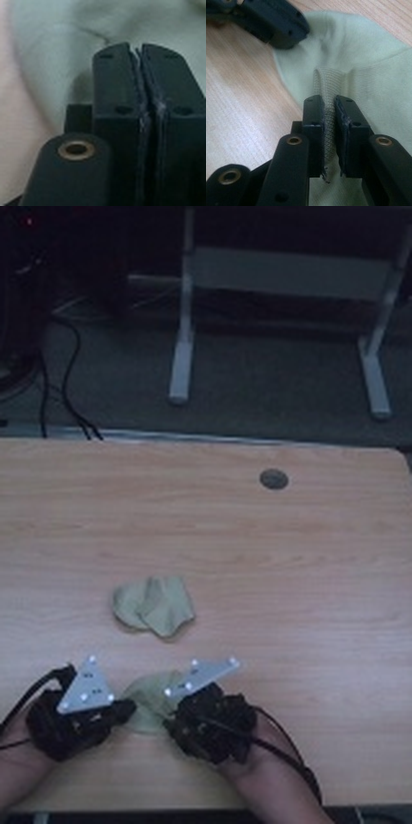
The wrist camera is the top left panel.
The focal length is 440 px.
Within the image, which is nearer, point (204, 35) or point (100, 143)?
point (100, 143)

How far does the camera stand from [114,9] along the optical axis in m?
0.105

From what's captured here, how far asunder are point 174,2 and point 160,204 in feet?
0.179

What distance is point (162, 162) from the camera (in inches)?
2.90

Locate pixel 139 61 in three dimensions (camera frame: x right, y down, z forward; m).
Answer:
(0.008, -0.009, 0.095)

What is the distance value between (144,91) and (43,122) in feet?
0.104

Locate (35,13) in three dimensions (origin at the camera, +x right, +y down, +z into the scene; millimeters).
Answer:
(-17, -23, 109)

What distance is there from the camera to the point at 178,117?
72 mm

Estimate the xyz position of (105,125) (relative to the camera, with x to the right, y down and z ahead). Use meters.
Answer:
(0.000, 0.004, 0.074)

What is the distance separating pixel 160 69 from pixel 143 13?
0.93 inches

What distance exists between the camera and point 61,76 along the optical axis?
0.324ft

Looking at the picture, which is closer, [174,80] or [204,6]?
[174,80]

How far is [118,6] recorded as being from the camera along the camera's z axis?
10.5cm

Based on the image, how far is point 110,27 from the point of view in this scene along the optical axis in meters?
0.105

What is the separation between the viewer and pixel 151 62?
0.091m

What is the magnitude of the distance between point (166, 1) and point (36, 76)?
0.038 meters

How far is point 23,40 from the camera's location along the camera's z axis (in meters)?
0.113

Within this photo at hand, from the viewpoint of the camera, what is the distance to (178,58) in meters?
0.093

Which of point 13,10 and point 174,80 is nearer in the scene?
point 174,80

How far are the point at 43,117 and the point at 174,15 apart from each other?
0.041 meters
